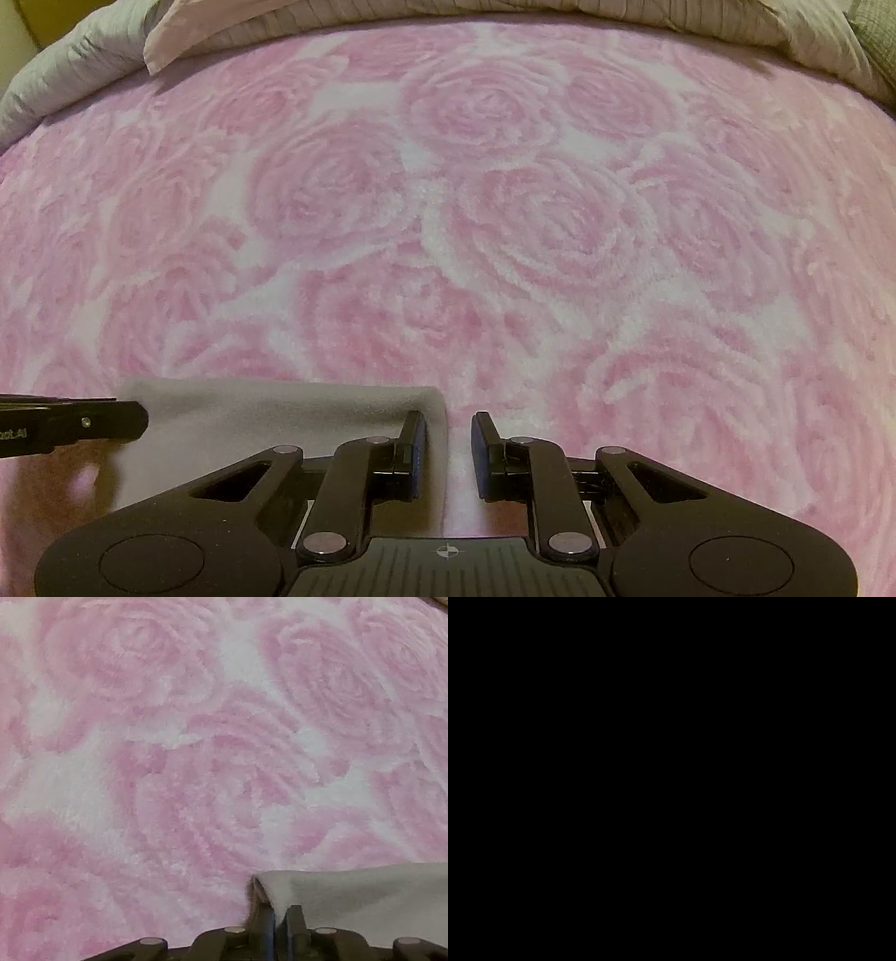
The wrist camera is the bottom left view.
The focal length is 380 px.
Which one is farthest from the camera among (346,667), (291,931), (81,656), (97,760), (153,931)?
(346,667)

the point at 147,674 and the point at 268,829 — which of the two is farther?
the point at 147,674

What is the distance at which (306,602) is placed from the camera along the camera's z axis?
0.30 metres

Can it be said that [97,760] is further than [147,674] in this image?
No

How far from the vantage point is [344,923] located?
0.16 m

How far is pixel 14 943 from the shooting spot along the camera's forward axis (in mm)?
116

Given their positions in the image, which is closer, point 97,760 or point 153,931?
point 153,931

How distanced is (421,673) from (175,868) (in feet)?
0.99

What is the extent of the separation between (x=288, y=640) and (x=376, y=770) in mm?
114

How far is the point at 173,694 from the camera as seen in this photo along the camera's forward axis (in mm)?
199

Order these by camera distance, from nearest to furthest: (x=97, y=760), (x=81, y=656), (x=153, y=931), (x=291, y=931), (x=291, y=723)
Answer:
(x=291, y=931), (x=153, y=931), (x=97, y=760), (x=81, y=656), (x=291, y=723)

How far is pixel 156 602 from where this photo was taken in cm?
23.5

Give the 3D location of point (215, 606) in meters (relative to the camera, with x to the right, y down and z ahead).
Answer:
(-0.010, -0.124, 0.252)

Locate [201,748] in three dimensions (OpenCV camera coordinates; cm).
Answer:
(-1.1, -1.5, 18.8)

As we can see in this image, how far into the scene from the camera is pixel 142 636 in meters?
0.21

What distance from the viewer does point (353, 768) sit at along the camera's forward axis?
0.22 metres

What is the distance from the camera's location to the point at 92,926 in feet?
0.42

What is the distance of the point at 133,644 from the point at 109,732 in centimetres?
6.5

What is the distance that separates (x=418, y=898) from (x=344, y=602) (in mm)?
287

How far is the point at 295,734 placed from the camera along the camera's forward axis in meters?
0.21

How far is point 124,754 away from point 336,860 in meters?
0.12

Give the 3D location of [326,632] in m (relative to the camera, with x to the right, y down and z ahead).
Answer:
(0.079, -0.121, 0.285)

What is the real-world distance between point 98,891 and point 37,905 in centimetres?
2.6
